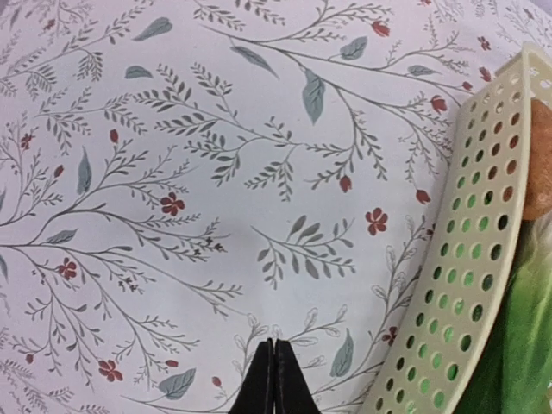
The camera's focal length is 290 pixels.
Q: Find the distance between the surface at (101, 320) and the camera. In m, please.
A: around 0.163 m
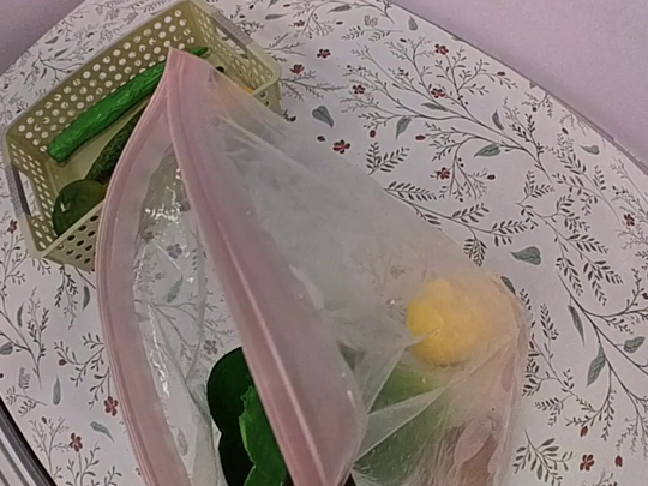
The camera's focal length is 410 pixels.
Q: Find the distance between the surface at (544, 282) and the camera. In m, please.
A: around 0.350 m
